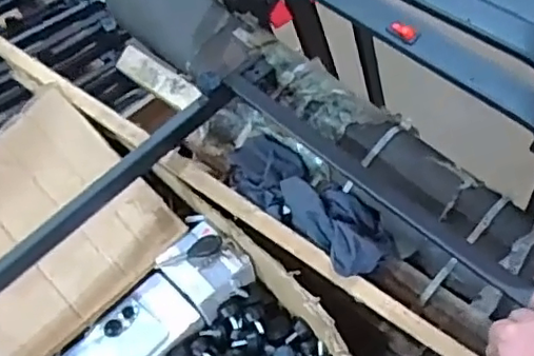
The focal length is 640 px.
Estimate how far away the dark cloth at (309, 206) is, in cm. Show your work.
Edge pixels: (238, 147), (383, 263)
True size ≈ 20.9 cm
Size in the image = √((383 − 238)² + (263 − 147)²) = 186 px
Depth = focal length × true size / size in the image = 640 × 20.9 / 186 = 71.9 cm
